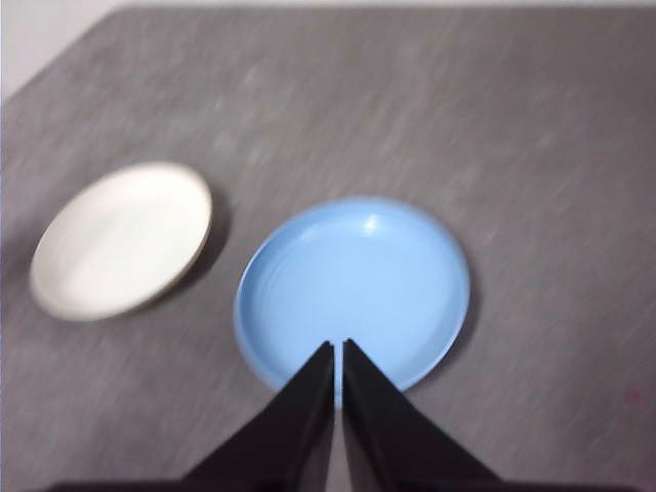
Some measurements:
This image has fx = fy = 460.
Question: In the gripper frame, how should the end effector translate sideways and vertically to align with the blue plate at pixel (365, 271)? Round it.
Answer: right 3 centimetres / down 10 centimetres

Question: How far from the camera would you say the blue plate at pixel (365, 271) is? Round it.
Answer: 43 centimetres

